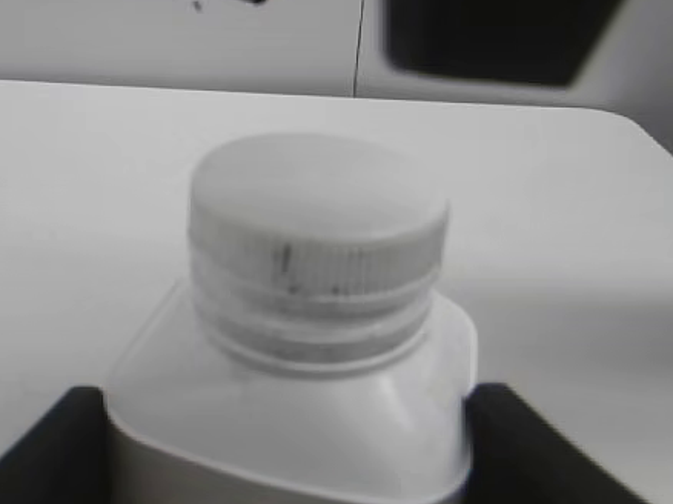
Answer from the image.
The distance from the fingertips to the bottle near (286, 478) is 2.8 cm.
